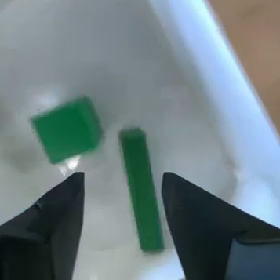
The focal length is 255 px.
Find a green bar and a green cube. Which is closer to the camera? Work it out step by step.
Green bar: pixel (140, 190), depth ≈ 16.8 cm
Green cube: pixel (68, 130), depth ≈ 14.3 cm
Comparison: 14.3 < 16.8
Closer to the camera: green cube
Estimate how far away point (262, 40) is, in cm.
14.9
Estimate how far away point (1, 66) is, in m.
0.167
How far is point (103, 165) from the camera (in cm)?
17.8
